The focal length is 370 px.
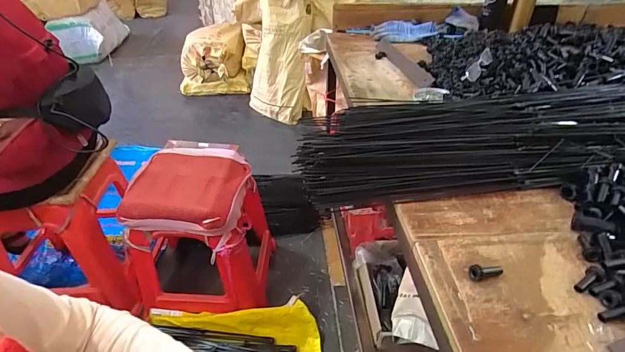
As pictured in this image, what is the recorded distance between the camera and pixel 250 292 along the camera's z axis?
3.504ft

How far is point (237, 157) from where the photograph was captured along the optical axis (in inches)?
42.04

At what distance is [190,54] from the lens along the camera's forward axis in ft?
7.224

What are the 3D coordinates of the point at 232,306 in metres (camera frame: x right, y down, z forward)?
(-0.236, 0.384, 1.080)

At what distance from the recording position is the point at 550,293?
1.336ft

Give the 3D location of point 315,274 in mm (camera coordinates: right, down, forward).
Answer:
(10, 350, 1301)

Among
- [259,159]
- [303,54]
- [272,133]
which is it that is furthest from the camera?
[272,133]

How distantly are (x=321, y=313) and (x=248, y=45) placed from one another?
166.9cm

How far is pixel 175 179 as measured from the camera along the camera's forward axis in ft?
3.282

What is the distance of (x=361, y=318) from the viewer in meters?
1.006

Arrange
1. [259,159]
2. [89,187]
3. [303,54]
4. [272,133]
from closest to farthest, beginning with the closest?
[89,187], [303,54], [259,159], [272,133]

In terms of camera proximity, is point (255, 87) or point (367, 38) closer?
point (367, 38)

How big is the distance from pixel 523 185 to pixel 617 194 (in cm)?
10.7

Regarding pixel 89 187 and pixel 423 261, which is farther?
pixel 89 187

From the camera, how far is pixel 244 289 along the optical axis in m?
1.057

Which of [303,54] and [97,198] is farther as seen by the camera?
[303,54]

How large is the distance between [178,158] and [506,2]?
107.0cm

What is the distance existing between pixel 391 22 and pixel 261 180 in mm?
824

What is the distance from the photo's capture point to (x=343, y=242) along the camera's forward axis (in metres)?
1.186

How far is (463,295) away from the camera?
15.95 inches

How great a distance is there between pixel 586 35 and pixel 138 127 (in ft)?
6.422

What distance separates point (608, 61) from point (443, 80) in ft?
1.209

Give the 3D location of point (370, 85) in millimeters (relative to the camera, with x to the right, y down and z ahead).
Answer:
(136, -212, 862)
